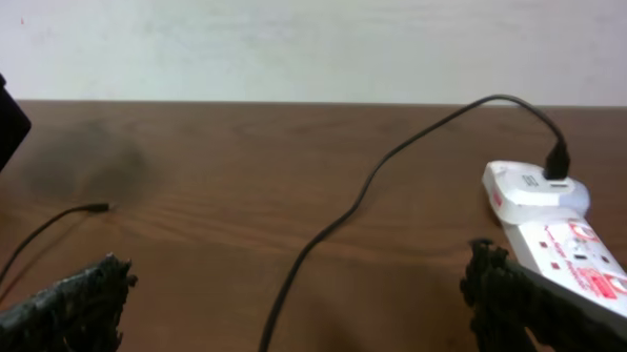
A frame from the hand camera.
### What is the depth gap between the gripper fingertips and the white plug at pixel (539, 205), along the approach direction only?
around 6.8 in

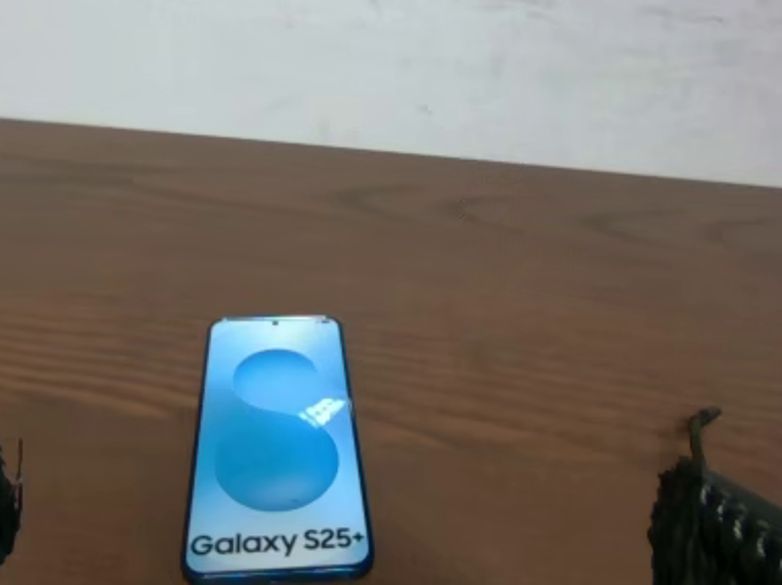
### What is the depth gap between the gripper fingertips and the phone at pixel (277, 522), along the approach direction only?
around 5.0 in

